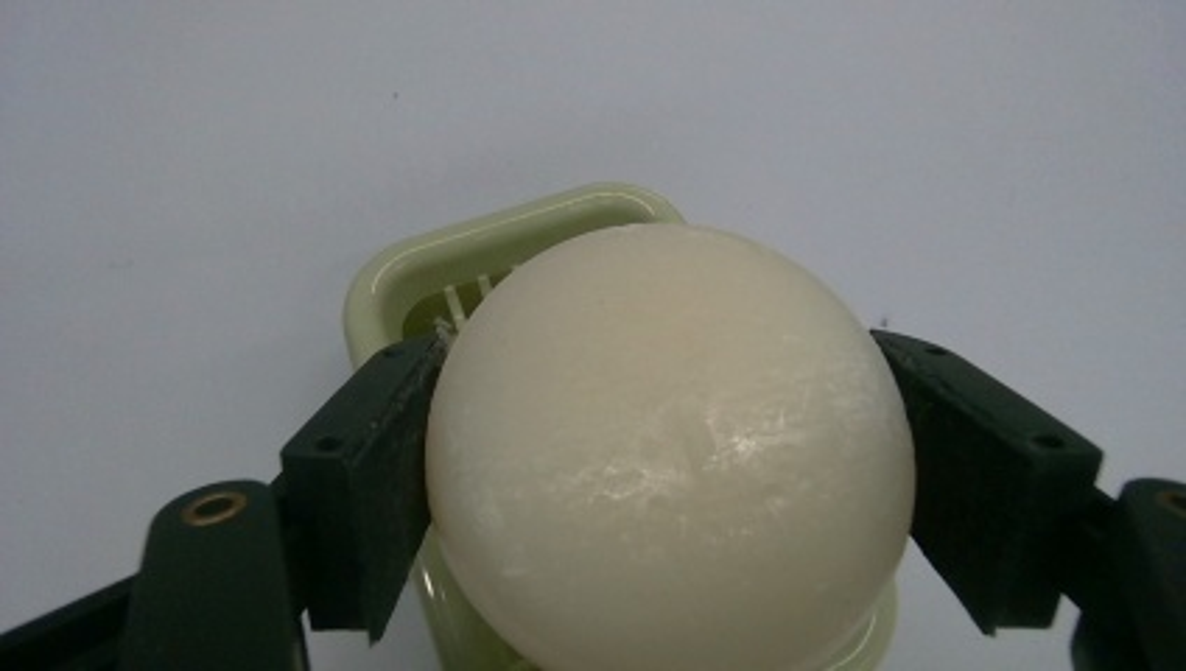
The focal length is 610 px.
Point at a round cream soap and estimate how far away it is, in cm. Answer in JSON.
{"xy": [672, 454], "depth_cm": 6.9}
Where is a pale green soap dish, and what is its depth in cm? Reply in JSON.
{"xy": [426, 280], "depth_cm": 14.6}
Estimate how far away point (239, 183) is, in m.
0.187
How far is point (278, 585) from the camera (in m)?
0.054
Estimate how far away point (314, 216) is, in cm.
18.3
